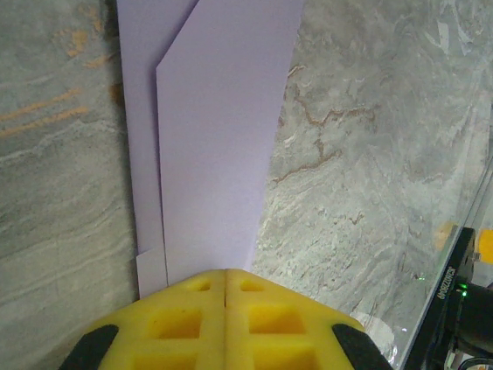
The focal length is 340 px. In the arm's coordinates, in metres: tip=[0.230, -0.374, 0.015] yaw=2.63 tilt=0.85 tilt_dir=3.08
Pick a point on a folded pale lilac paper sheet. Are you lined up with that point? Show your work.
Folded pale lilac paper sheet: pixel (222, 125)
Spot straight below the gripper: (211, 284)
Offset right in the picture: about 0.001 m
Offset up in the picture: about 0.044 m
Picture right, in the arm's axes = (cos(yaw), sin(yaw)) = (cos(2.63), sin(2.63)) = (-0.872, 0.490)
Picture up, in the arm's axes = (-sin(yaw), cos(yaw)) = (-0.490, -0.872)
Move = offset right * picture right + offset up * picture up = 0.001 * (-0.872, 0.490) + 0.044 * (-0.490, -0.872) = (-0.022, -0.038) m
Goal = tip + move = (0.230, -0.374) + (-0.022, -0.038) = (0.208, -0.412) m
Length of the move = sqrt((-0.022)^2 + (-0.038)^2) = 0.044 m
Lined up (within 0.02 m)? 0.044 >= 0.02, so no
